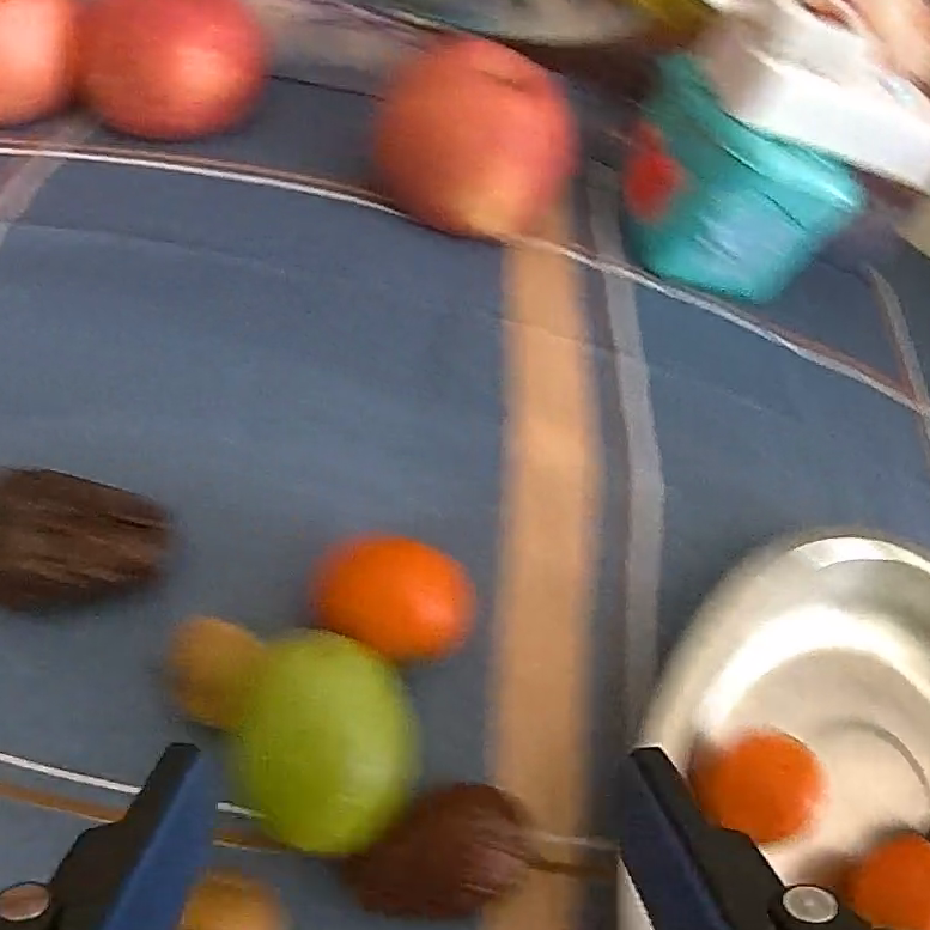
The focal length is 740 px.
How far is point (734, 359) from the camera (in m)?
0.277
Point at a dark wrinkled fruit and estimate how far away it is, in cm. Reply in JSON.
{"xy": [52, 541], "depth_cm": 16.2}
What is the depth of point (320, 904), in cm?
16.9
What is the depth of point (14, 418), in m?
0.194
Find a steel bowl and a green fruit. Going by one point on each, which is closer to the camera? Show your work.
Steel bowl: at (850, 644), depth: about 23.5 cm
Green fruit: at (324, 735), depth: about 15.1 cm
Depths: 15.1 < 23.5
Closer to the camera: green fruit
